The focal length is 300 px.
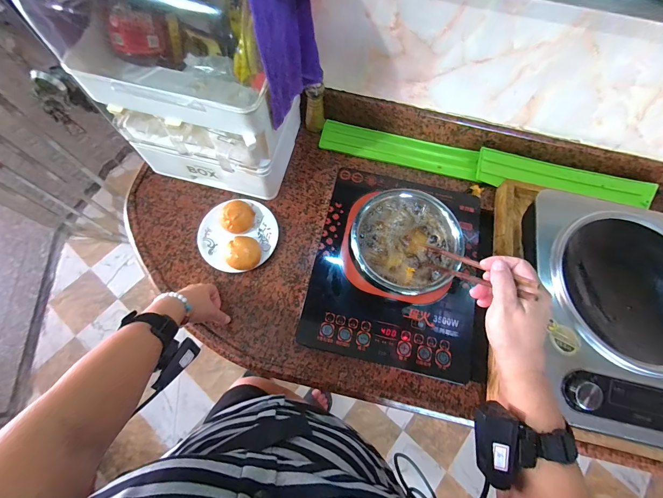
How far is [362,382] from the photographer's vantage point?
0.54 meters

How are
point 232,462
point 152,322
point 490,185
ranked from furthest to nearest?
point 490,185, point 152,322, point 232,462

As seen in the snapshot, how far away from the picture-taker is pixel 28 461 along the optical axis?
0.699ft

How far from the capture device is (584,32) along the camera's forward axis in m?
0.46

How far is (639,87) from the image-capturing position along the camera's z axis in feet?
1.74

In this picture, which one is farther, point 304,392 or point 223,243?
point 304,392

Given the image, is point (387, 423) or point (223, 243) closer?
point (223, 243)

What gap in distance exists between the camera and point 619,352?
1.586 feet

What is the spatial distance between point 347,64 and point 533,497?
701mm

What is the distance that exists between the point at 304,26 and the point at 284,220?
1.121 ft

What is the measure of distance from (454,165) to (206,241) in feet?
1.89

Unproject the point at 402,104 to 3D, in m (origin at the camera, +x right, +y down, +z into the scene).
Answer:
(0.158, -0.321, 0.666)

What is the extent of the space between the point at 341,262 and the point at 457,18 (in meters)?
0.46

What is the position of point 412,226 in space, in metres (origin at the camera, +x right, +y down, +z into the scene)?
(0.155, -0.043, 0.573)

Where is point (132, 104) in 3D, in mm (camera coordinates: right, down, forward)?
(-309, -225, 467)

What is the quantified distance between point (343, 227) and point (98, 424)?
0.47 metres

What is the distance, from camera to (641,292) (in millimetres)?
523

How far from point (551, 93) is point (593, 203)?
22.3cm

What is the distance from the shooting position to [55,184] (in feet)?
4.33

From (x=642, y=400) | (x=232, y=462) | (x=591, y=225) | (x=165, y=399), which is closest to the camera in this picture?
(x=232, y=462)

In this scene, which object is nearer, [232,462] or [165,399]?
[232,462]

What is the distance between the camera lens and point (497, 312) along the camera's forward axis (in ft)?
1.04

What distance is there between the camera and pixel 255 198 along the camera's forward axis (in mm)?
654
